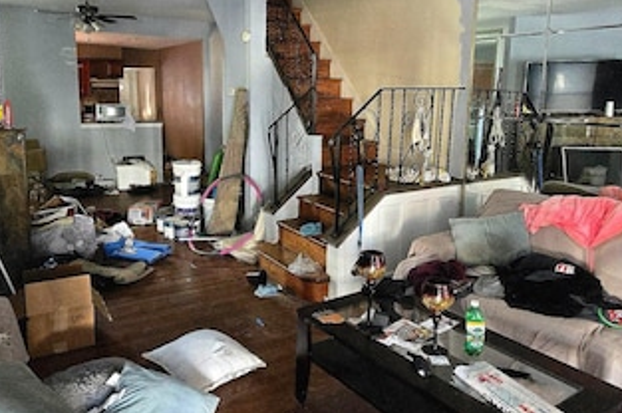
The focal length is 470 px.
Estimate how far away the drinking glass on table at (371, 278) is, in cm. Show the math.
Opposite edges: (375, 249), (367, 328)
Actual span: about 36.3 cm
Span in pixels = sqrt((375 - 367)^2 + (328 - 249)^2) = 79 px
Distance = focal length * actual span / span in pixels = 470 * 36.3 / 79 = 216.0 cm
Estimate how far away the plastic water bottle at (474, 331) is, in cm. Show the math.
Opposite edges: (475, 299), (475, 357)
Actual span: about 23.9 cm
Span in pixels = 357 - 299 = 58 px
Distance = focal length * actual span / span in pixels = 470 * 23.9 / 58 = 193.7 cm
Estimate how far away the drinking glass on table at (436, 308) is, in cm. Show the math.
Opposite edges: (437, 282), (437, 355)
Actual span: about 31.0 cm
Span in pixels = 355 - 282 = 73 px
Distance = focal length * actual span / span in pixels = 470 * 31.0 / 73 = 199.6 cm
